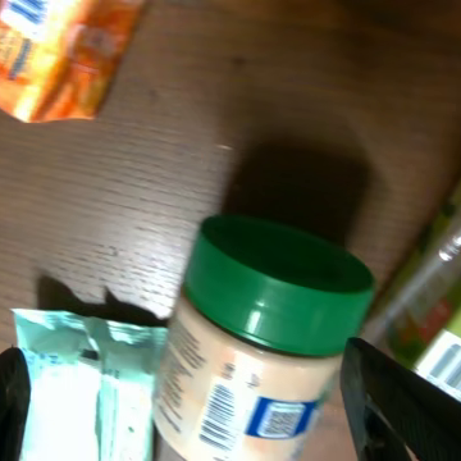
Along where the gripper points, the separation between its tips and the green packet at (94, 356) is 8.2 centimetres.
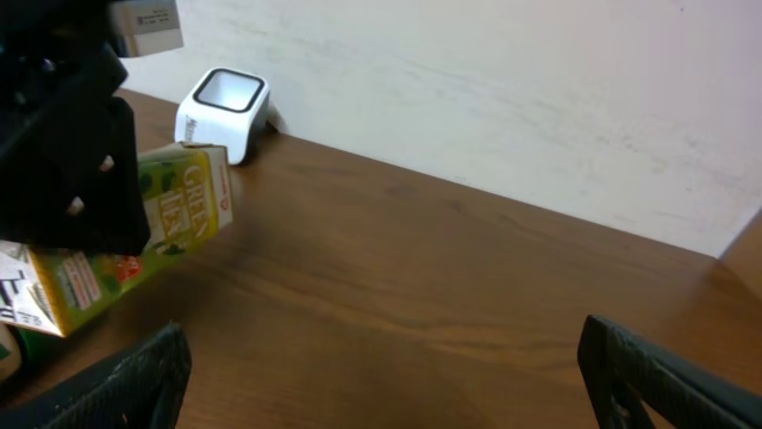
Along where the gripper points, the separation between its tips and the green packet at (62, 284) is 7.8 centimetres.
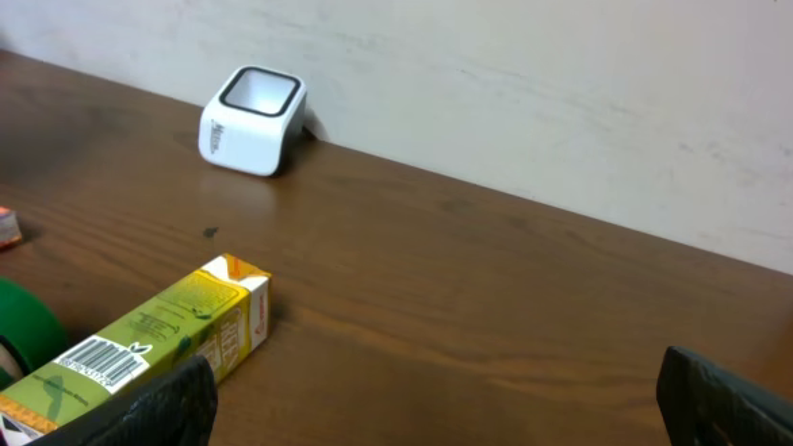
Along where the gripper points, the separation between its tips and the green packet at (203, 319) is 11.6 centimetres.
